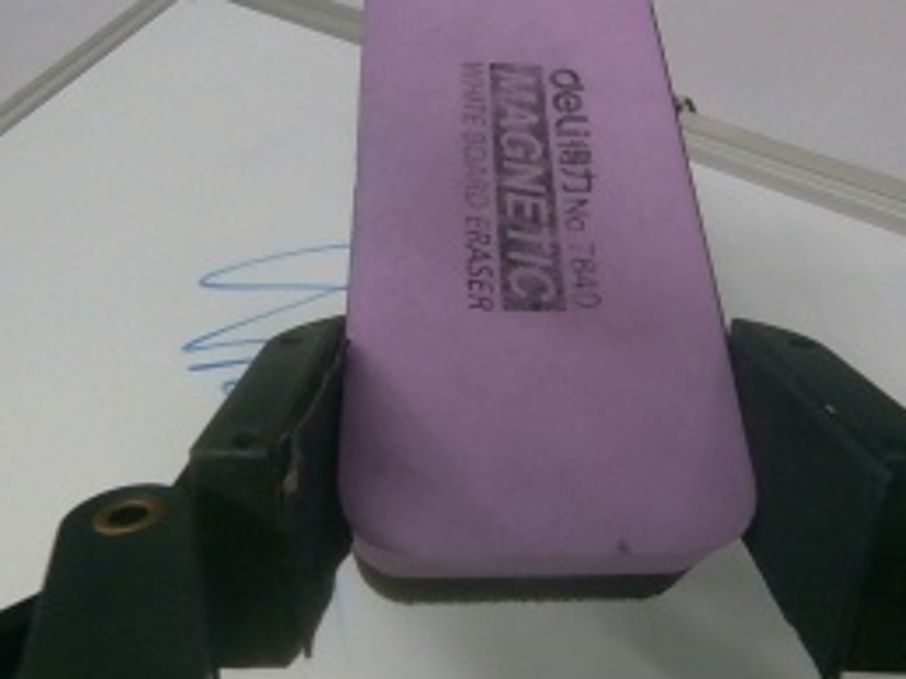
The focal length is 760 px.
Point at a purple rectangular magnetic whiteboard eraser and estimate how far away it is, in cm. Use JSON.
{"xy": [547, 460], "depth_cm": 8.6}
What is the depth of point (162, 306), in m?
0.246
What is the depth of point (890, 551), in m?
0.068
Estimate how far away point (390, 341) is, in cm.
9.2
